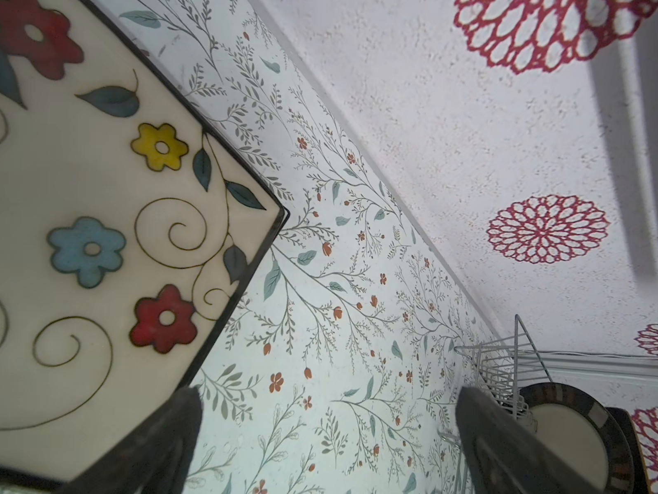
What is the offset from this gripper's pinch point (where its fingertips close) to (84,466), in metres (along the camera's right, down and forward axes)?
(-0.123, 0.054, 0.047)

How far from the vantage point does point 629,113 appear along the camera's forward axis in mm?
328

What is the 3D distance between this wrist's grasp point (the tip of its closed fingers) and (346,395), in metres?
0.26

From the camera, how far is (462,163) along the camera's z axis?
447 millimetres

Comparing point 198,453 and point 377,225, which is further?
point 377,225

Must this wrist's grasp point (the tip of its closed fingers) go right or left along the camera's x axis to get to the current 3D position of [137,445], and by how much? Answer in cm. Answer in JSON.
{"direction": "left", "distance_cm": 4.5}

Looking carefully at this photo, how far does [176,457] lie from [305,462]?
240mm

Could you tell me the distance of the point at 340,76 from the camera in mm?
407

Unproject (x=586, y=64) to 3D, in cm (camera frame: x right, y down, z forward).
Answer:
(29.0, -19.1, 30.8)

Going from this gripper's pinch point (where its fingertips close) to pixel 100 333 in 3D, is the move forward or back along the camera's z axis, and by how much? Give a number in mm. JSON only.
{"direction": "forward", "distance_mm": 66}

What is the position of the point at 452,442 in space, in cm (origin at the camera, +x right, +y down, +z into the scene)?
(20.9, 30.9, 46.7)

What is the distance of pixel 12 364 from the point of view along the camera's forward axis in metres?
0.14

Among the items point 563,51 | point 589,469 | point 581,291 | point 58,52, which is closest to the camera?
point 58,52

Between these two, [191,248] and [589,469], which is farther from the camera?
[589,469]

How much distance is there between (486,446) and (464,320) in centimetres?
56.7

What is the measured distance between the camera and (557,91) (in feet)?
1.10

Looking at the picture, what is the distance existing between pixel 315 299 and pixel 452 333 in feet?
1.16

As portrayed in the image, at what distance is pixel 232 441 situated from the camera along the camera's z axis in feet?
0.76

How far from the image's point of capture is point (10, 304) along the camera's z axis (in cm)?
13.9

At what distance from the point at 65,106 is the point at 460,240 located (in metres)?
0.60

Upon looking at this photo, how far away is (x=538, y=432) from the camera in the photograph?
1.662 feet

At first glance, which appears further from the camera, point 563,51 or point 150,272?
point 563,51

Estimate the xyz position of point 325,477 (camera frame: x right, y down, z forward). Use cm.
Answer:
(-0.4, 22.2, 28.5)

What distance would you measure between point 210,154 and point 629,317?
81.9cm

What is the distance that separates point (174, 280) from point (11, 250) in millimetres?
78

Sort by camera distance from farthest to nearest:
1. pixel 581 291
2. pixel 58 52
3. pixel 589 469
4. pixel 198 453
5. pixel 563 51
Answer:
pixel 581 291 > pixel 589 469 > pixel 563 51 > pixel 198 453 > pixel 58 52

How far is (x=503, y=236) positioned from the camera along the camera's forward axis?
0.53 metres
